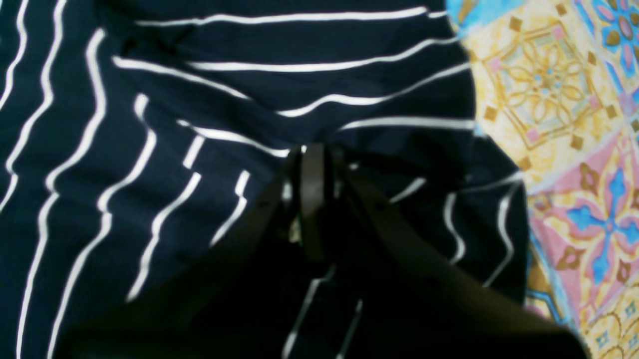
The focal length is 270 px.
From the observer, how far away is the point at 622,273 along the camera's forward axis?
15.2 cm

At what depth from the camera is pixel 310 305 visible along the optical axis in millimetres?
120

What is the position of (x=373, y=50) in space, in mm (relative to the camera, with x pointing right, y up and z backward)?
(28, 68, -144)

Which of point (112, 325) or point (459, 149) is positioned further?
point (459, 149)

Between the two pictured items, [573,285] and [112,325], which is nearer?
[112,325]

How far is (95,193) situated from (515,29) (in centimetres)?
23.5

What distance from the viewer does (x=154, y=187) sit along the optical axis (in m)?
0.131

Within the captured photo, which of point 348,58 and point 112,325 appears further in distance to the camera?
point 348,58

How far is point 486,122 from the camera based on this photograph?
0.147 metres

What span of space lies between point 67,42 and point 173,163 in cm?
7.7

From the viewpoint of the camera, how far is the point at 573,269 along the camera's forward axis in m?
0.150

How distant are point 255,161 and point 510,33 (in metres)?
0.156

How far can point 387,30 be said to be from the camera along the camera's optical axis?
145 mm

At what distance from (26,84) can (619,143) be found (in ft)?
1.031

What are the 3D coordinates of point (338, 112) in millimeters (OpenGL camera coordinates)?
(10, 35, -141)

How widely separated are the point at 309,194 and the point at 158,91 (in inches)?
3.73

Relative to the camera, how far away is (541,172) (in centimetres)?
15.0

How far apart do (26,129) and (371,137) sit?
0.166 m

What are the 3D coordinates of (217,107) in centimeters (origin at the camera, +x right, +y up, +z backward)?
(-5.0, 3.6, -13.4)

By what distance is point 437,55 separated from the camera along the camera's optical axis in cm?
14.6

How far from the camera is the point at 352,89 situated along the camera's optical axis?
0.467ft
